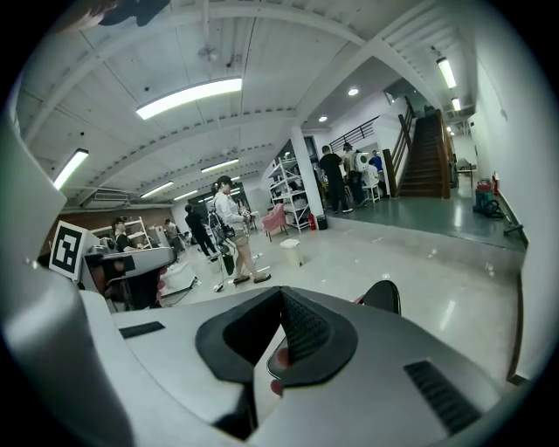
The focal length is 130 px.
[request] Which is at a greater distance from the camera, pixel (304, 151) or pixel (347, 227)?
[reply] Pixel (304, 151).
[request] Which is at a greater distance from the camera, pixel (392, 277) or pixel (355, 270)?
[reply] Pixel (355, 270).
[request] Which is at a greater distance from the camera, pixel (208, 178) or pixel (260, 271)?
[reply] Pixel (208, 178).
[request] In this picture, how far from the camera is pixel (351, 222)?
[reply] About 239 cm.
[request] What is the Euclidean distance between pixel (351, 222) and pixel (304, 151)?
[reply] About 202 cm.
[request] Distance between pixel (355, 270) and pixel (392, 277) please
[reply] About 44 cm.
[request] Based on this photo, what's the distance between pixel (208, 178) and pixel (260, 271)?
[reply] About 431 cm.
